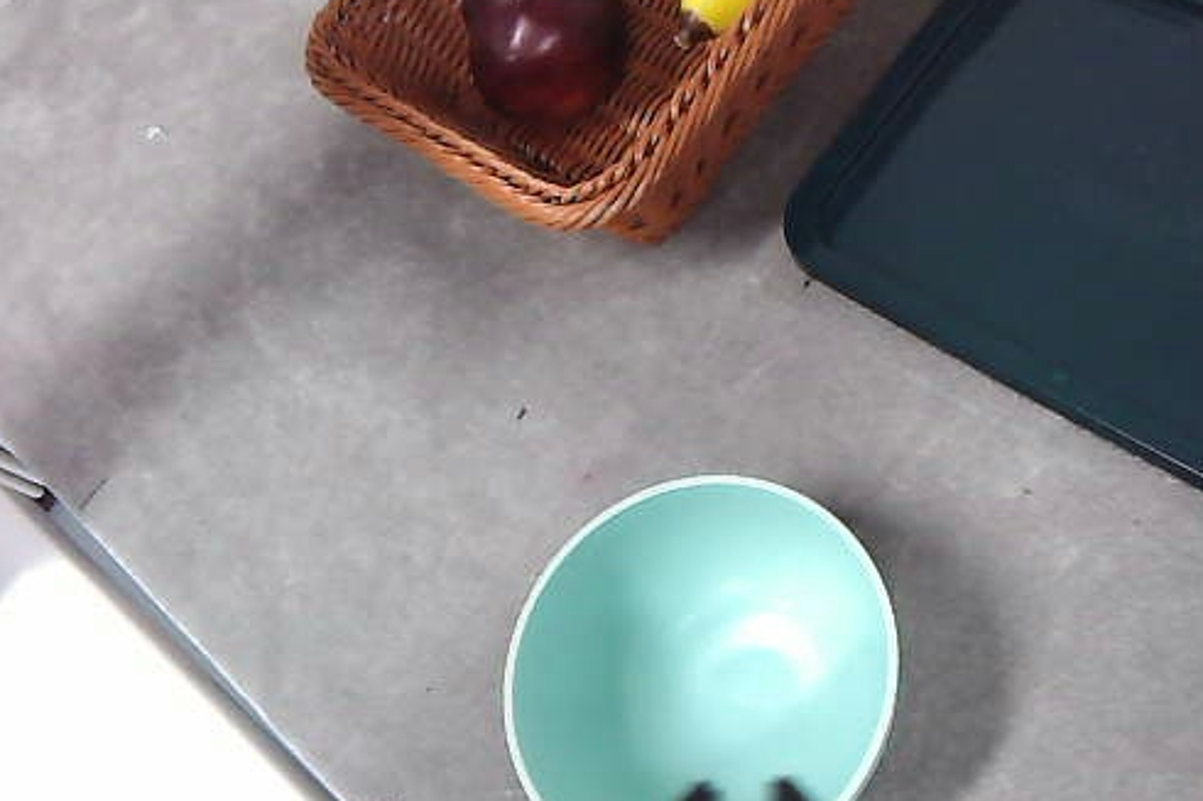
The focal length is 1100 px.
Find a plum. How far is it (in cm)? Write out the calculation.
Location: (545, 28)
Edge pixels: (469, 50), (623, 50)
Span in the image = 623 - 469 = 154 px
Actual span ≈ 6.0 cm
Distance from the camera = focal length · actual span / span in the image = 1100 · 6.0 / 154 = 42.9 cm
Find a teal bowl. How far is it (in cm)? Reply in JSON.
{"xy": [701, 667], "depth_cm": 36.5}
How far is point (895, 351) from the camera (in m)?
0.390
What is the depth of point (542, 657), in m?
0.335
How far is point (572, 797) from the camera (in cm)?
31.5
